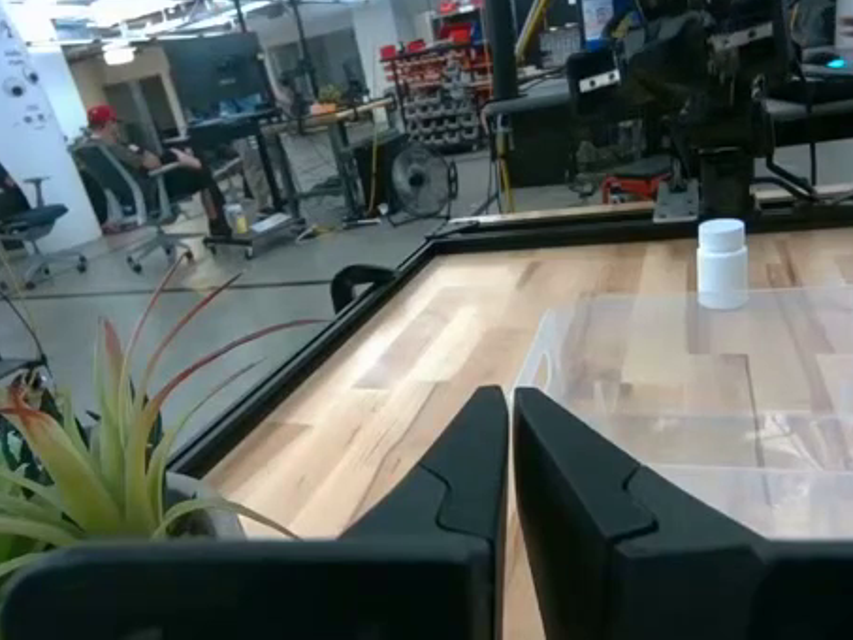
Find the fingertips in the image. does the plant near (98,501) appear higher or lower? The plant near (98,501) is lower in the image.
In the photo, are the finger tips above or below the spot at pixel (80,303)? In the photo, the finger tips are below the spot at pixel (80,303).
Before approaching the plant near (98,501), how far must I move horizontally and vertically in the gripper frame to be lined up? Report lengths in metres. Move 0.094 metres left and 0.037 metres down.
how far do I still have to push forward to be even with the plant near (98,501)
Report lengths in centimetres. Estimated 2.2 centimetres.
